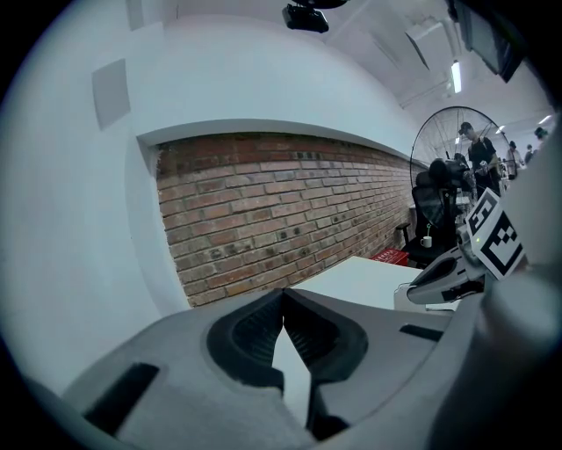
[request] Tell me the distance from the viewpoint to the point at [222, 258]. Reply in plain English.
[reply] 53.9 centimeters from the camera.
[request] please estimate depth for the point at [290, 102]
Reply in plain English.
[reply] The point at [290, 102] sits about 52.5 centimeters away.
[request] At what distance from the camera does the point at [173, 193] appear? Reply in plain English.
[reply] It's roughly 46.4 centimeters from the lens.
